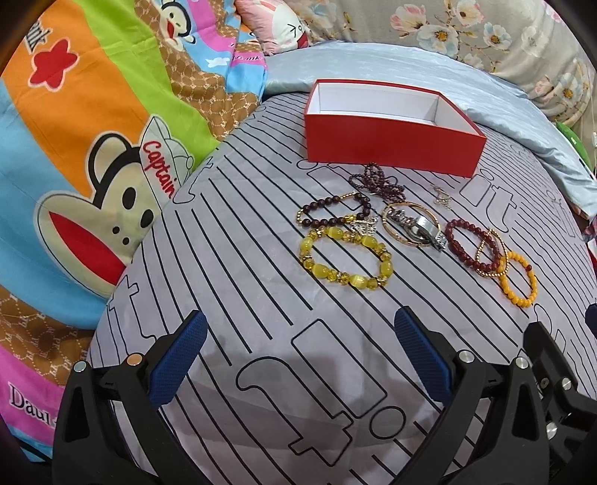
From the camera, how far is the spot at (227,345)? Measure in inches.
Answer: 6.1 in
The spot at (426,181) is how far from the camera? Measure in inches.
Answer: 9.4 in
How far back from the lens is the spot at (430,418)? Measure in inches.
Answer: 4.1 in
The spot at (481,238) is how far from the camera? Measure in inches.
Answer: 7.4 in
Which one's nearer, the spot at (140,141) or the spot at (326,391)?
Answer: the spot at (326,391)
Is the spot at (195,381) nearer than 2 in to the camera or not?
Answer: no
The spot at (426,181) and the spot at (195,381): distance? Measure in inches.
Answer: 12.1 in
